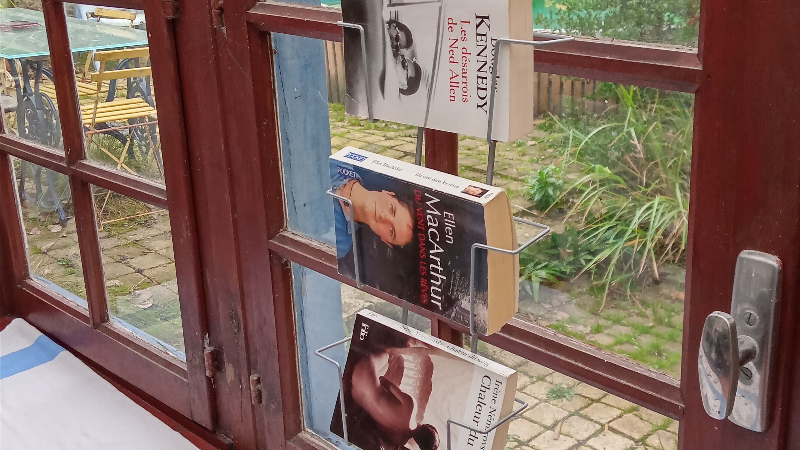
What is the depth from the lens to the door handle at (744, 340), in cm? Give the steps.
Opposite edges: (753, 251), (733, 423)
Physical span parallel to the image plane ≈ 12.8 cm
Span in pixels = √((753 − 733)² + (423 − 251)²) = 173 px
Focal length ≈ 1010 px
Depth = focal length × physical span ÷ span in pixels = 1010 × 12.8 ÷ 173 = 74.7 cm
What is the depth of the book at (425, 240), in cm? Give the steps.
Opposite edges: (335, 240), (518, 240)
Physical span parallel to the image plane ≈ 14.8 cm
Span in pixels = 518 − 335 = 183 px
Depth = focal length × physical span ÷ span in pixels = 1010 × 14.8 ÷ 183 = 81.7 cm
